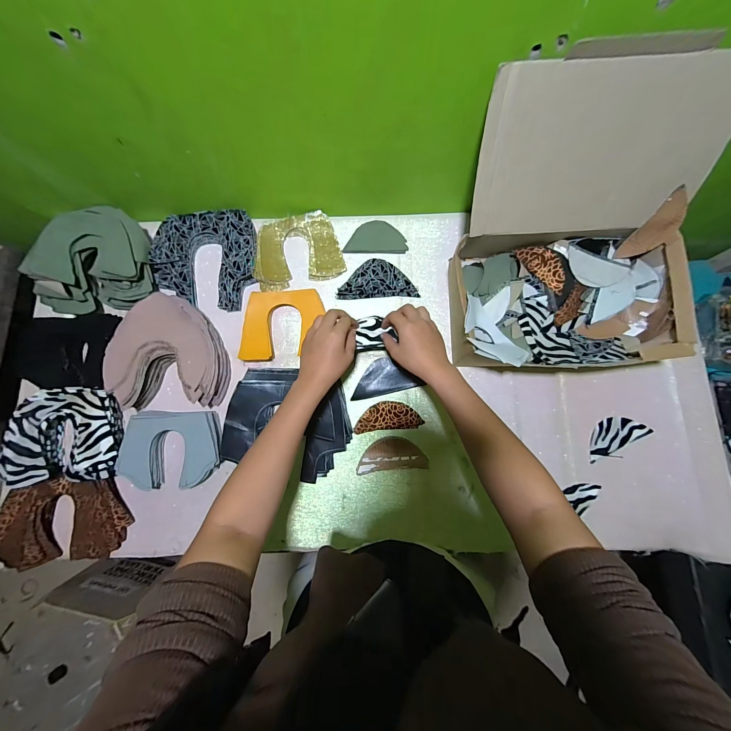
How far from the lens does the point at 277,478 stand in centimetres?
35.8

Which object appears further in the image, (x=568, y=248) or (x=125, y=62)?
(x=568, y=248)

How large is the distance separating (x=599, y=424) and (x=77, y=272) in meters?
0.927

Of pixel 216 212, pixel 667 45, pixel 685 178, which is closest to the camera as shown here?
pixel 667 45

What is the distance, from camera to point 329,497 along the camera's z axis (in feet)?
1.688

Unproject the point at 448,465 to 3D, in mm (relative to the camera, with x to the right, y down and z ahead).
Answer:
(141, 168, 518)

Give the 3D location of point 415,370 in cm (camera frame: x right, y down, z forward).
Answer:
(6.9, 0.6, 42.5)

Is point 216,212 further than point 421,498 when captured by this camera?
Yes

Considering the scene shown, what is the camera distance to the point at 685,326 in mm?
447

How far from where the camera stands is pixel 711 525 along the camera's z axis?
466mm

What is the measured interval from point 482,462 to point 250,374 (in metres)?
0.379

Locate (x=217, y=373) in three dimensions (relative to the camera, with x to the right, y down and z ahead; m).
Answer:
(-0.249, 0.014, 0.517)

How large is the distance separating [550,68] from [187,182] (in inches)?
21.03

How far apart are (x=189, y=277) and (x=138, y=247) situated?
0.285 feet

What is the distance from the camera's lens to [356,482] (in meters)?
0.518

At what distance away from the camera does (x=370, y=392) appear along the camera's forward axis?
0.538 m

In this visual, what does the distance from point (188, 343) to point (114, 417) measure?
176 mm

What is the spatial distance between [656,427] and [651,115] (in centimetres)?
45.1

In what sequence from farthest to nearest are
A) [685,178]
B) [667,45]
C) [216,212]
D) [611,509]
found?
[216,212]
[611,509]
[685,178]
[667,45]

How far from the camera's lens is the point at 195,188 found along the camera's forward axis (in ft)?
1.751

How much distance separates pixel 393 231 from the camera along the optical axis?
0.584 m

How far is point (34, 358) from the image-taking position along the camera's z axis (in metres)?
0.542
